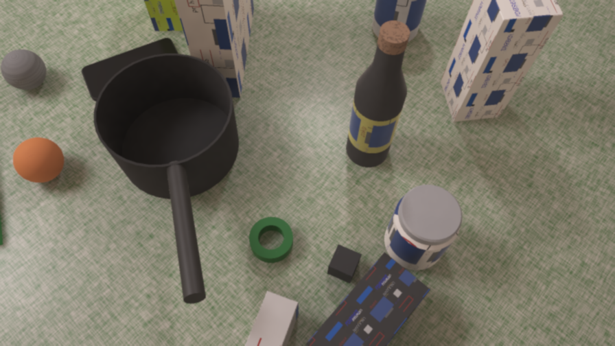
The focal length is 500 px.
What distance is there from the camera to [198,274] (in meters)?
0.492

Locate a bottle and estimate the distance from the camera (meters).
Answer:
[379, 99], 0.553 meters

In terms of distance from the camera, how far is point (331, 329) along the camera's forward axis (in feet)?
1.674

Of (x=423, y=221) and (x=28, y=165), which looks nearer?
(x=423, y=221)

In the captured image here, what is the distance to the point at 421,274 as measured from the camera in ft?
2.021

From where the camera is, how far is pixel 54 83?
0.744 metres

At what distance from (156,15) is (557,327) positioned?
0.702 m

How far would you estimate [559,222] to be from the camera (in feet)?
2.135

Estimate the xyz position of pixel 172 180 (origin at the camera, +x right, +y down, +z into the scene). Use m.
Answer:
(-0.153, 0.009, 0.562)

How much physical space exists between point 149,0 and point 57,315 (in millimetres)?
455

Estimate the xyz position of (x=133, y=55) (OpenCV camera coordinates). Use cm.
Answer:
(-26.7, -18.0, 76.0)

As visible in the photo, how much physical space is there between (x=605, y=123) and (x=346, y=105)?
1.238ft

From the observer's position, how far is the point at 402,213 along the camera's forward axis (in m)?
0.543

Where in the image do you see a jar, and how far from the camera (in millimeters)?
(423, 226), 536 millimeters

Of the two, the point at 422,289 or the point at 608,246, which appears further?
the point at 608,246

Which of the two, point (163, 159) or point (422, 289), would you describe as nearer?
point (422, 289)

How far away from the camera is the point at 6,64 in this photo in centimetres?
69.2

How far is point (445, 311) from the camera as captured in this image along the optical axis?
595mm

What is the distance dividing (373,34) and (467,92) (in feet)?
0.690

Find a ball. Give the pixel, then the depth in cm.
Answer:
(38, 160), 62.3 cm
